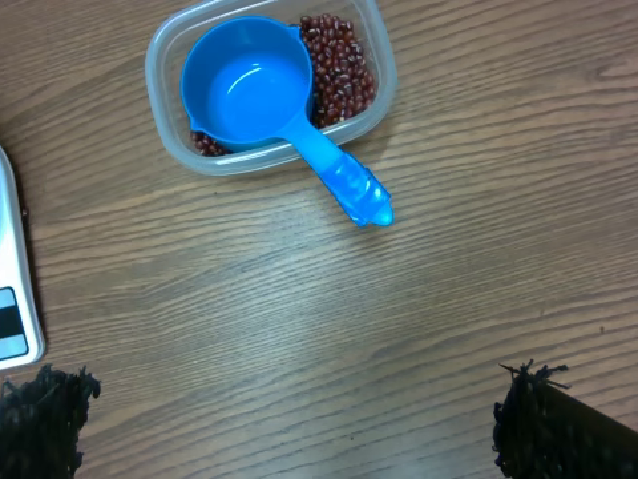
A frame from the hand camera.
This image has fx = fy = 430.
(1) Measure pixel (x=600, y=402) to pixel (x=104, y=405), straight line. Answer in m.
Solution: 0.374 metres
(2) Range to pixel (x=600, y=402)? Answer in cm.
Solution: 31.8 centimetres
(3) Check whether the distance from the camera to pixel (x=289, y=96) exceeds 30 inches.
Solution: Nope
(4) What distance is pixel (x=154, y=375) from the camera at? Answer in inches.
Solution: 13.2 inches
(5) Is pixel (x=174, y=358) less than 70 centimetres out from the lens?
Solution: Yep
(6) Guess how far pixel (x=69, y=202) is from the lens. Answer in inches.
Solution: 13.8 inches
